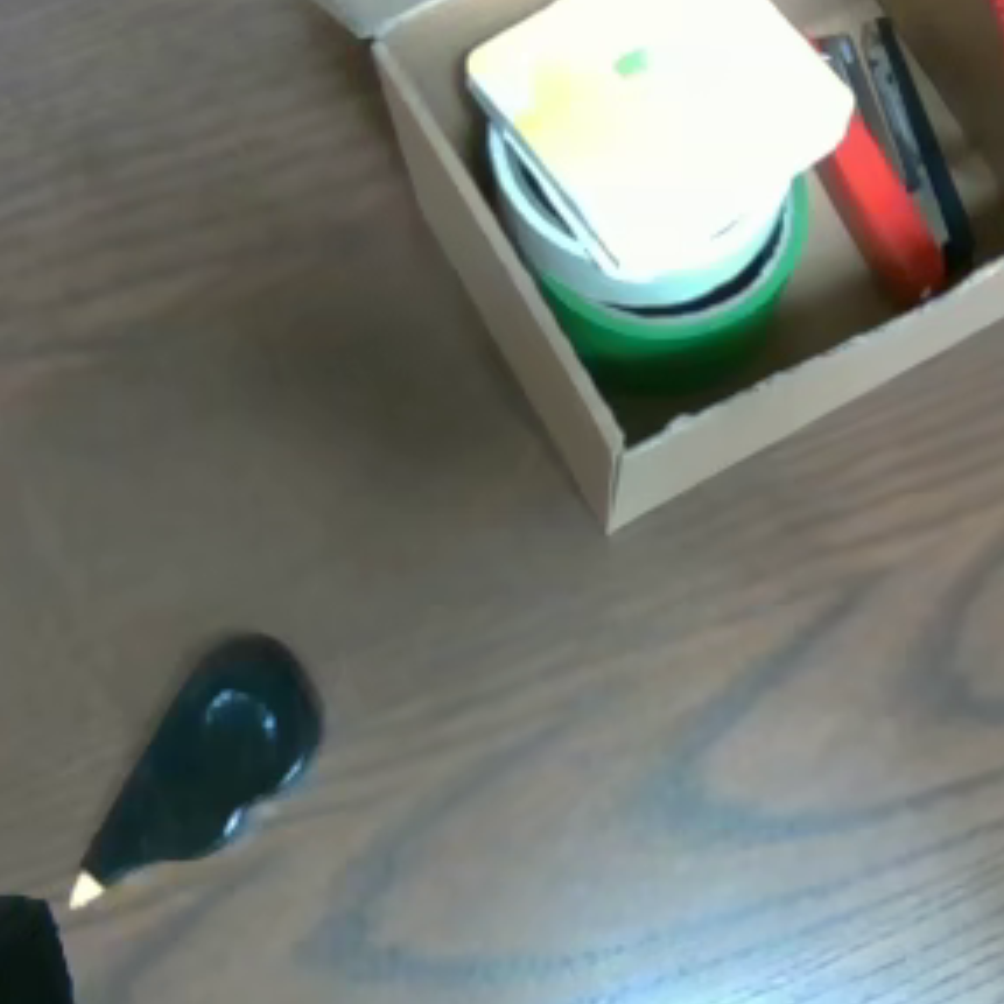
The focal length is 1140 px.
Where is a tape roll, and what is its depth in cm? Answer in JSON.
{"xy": [557, 260], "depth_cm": 31.3}
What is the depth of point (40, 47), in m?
0.42
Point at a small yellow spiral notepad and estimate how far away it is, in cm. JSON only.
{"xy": [666, 103], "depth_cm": 30.4}
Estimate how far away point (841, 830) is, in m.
0.36
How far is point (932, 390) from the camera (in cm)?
38.8
